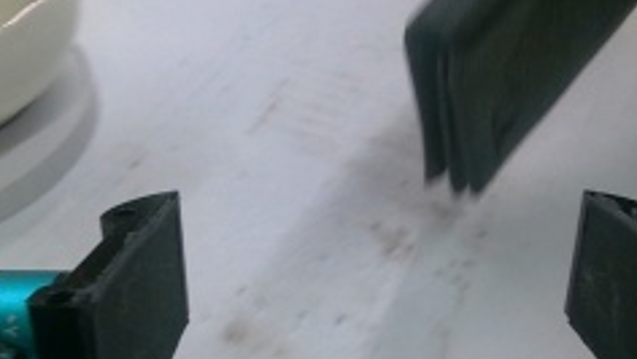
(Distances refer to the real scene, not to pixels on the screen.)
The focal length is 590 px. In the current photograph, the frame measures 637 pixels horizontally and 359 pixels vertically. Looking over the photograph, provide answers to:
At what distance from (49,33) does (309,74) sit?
13.9 cm

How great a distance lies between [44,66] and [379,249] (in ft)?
0.505

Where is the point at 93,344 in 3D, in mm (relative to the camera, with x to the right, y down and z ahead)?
(-28, 20, 71)

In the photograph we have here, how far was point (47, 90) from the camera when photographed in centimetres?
28.2

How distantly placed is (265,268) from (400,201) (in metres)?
0.071

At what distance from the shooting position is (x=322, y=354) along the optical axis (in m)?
0.206

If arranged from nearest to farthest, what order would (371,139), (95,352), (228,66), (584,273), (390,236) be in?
(95,352) → (584,273) → (390,236) → (371,139) → (228,66)

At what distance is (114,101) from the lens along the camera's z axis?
0.988 feet

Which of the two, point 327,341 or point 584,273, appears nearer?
point 584,273

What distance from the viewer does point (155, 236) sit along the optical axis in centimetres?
9.1

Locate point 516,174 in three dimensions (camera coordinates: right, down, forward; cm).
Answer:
(9.6, -0.2, 28.3)

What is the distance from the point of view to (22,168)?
9.67 inches

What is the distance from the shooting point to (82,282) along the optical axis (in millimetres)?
76

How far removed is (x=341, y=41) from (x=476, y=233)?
6.17 inches

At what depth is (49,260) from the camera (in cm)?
22.8

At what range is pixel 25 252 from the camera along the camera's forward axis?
0.753 feet

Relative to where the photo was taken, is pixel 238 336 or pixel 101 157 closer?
pixel 238 336

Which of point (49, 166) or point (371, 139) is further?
point (371, 139)

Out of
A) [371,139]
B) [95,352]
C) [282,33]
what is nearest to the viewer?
[95,352]

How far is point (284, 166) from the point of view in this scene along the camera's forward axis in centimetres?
27.5

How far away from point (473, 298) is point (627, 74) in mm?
211

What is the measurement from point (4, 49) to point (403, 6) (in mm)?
255

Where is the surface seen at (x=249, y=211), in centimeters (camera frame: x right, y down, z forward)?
(-3.0, 1.4, 25.3)
